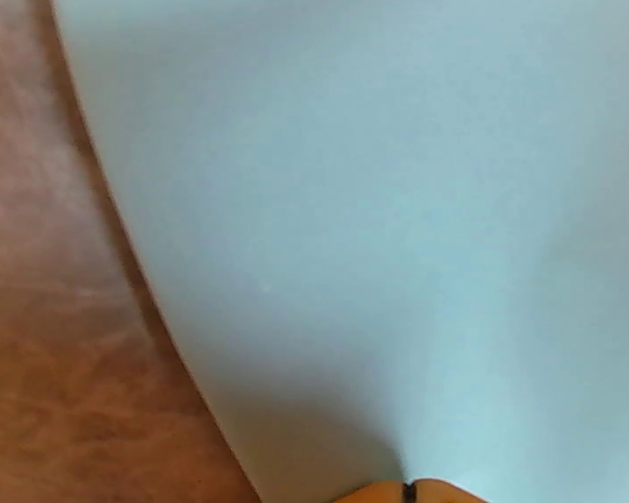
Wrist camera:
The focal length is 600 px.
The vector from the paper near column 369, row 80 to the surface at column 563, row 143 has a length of 1.6 in.
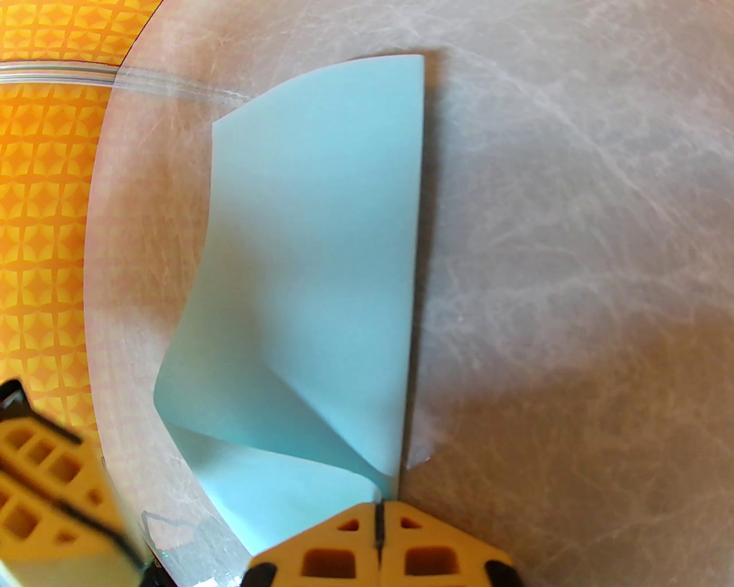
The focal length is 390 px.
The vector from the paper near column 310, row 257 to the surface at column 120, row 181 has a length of 11.8 in.
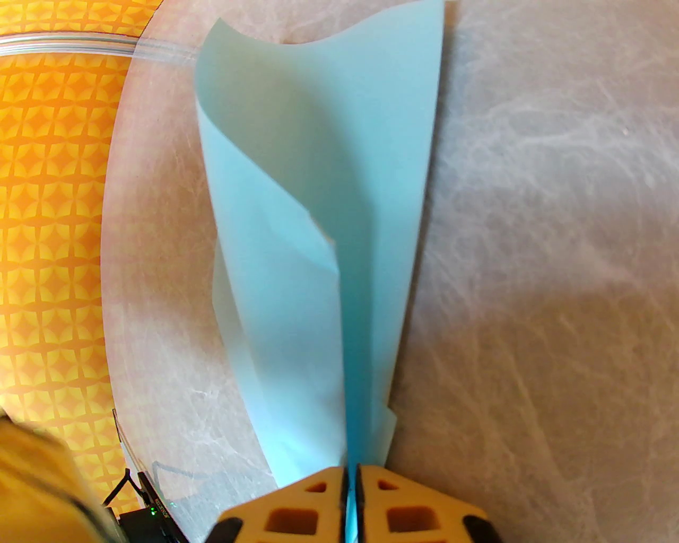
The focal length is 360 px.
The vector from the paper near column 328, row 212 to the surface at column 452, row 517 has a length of 3.0 in.
